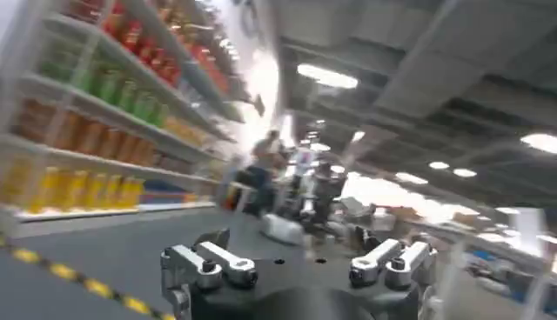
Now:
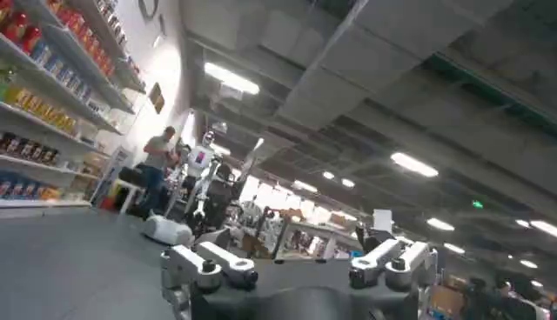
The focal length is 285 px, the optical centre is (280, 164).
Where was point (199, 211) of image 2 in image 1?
[307, 210]
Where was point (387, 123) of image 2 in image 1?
[516, 99]
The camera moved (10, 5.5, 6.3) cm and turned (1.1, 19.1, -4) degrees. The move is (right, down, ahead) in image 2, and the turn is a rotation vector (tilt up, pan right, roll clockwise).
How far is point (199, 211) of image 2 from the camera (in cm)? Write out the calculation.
Same point in image 1: (307, 210)
Lens distortion: small
With the camera's turn undone = (307, 210) rotated by (-1.1, -19.1, 4) degrees = (207, 215)
Shift in x = 207 - 199 = 8 px, too small to triangulate
Depth by eye ~ 399.1 cm
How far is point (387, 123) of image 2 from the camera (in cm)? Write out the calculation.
Same point in image 1: (516, 99)
Lens distortion: small
With the camera's turn undone = (516, 99) rotated by (-1.1, -19.1, 4) degrees = (389, 126)
Shift in y = 126 - 123 = 3 px, too small to triangulate
Depth by eye ~ 482.6 cm
